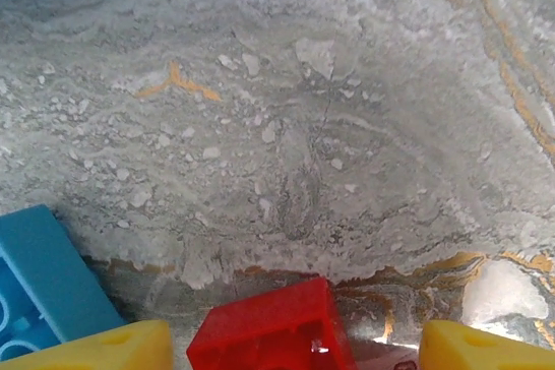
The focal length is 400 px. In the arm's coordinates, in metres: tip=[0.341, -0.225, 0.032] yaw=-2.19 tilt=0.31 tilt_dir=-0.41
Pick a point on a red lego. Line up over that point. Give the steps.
Red lego: pixel (275, 356)
Going straight down, the gripper lands at: (295, 342)
Error right in the picture ≈ -0.004 m
Error up in the picture ≈ 0.001 m
Picture right, in the arm's axes = (cos(yaw), sin(yaw)) = (cos(-2.19), sin(-2.19)) = (-0.580, -0.814)
Picture up, in the arm's axes = (-sin(yaw), cos(yaw)) = (0.814, -0.580)
Move = error right * picture right + error up * picture up = -0.004 * (-0.580, -0.814) + 0.001 * (0.814, -0.580) = (0.003, 0.003) m
Goal = tip + move = (0.341, -0.225) + (0.003, 0.003) = (0.344, -0.222) m
Distance to move = sqrt(0.003^2 + 0.003^2) = 0.004 m
Lined up to begin with (within 0.02 m)? 0.004 < 0.02, so yes
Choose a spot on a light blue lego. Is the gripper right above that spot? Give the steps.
Light blue lego: pixel (10, 278)
Going straight down, the gripper lands at: (295, 342)
Error right in the picture ≈ -0.064 m
Error up in the picture ≈ 0.017 m
Picture right, in the arm's axes = (cos(yaw), sin(yaw)) = (cos(-2.19), sin(-2.19)) = (-0.580, -0.814)
Picture up, in the arm's axes = (-sin(yaw), cos(yaw)) = (0.814, -0.580)
Move = error right * picture right + error up * picture up = -0.064 * (-0.580, -0.814) + 0.017 * (0.814, -0.580) = (0.051, 0.042) m
Goal = tip + move = (0.341, -0.225) + (0.051, 0.042) = (0.392, -0.183) m
Distance to move = sqrt(0.051^2 + 0.042^2) = 0.066 m
Lined up (within 0.02 m)? 0.066 >= 0.02, so no
